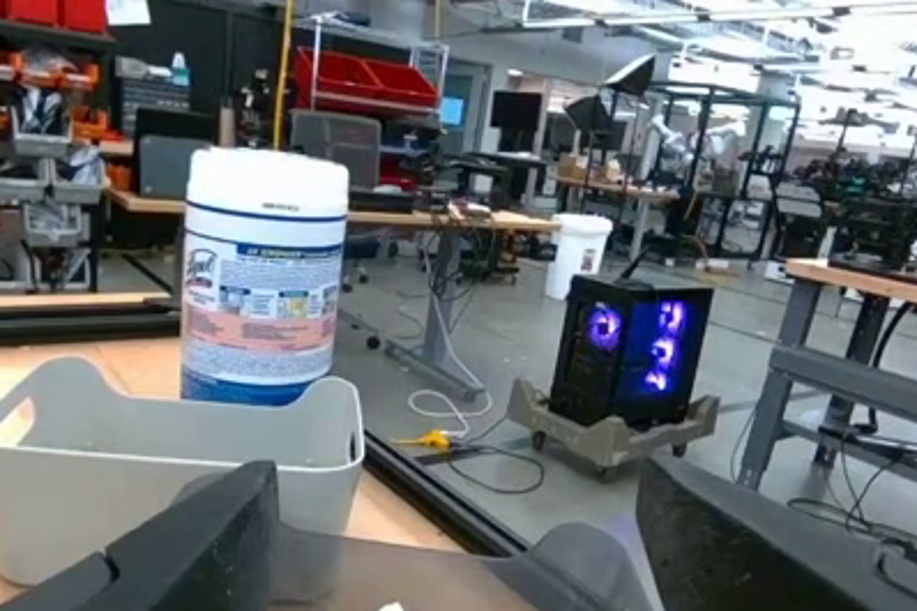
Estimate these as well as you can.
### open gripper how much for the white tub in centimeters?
10.9 centimetres

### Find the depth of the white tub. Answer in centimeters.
49.0 centimetres

